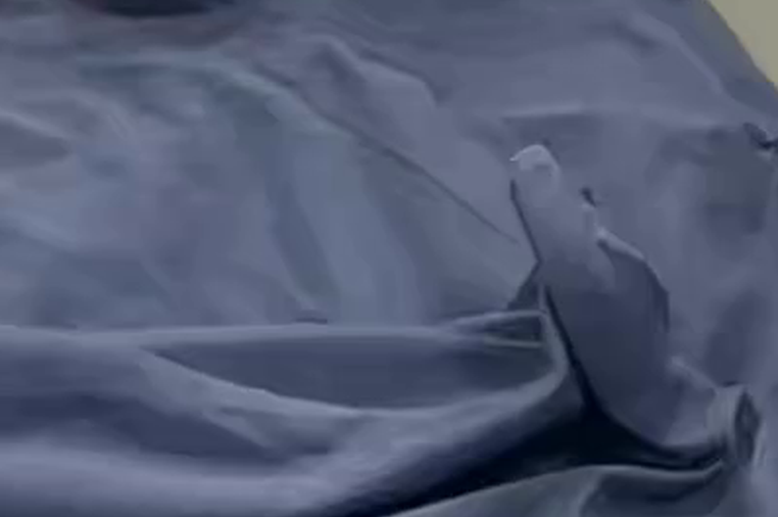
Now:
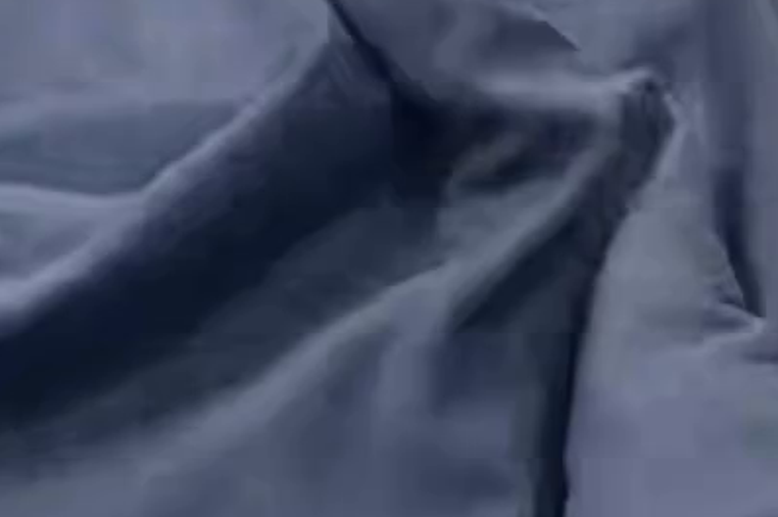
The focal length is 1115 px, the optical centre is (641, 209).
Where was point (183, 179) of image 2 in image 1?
[413, 420]
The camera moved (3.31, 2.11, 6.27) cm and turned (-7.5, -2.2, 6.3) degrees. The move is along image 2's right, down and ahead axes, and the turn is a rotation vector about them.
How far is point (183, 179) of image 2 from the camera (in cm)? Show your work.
Match in image 1: (413, 420)
Lens distortion: too large to triangulate
Depth by eye: about 15.1 cm
